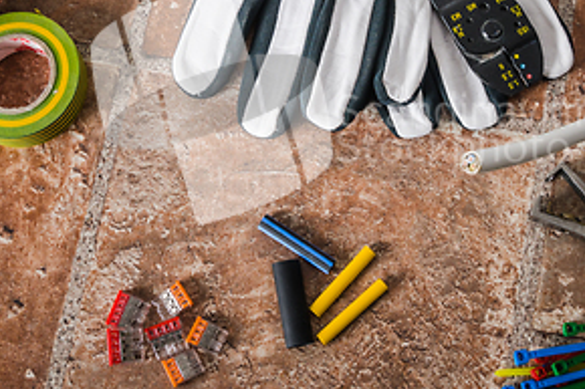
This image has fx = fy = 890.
how far between the black cylindrical connector seen at (293,303) and the green and yellow electrical tape roll seen at (45,103)
Answer:
0.147 m.
What's the camera depth reading for the green and yellow electrical tape roll seen at (45,103)?
Answer:
0.412 m.
i need the depth for the black cylindrical connector seen at (293,303)
Answer:
0.413 m.
Guess how far point (170,146) is from the lens.
Answer:
0.435 m.
Compute the depth of point (224,307) in camera coordinates.
Answer:
0.422 m.
How far back from the lens is point (194,289)?
Answer:
0.424 m.
So how far away from us is point (440,41) in this picture?
Answer:
0.428 m.
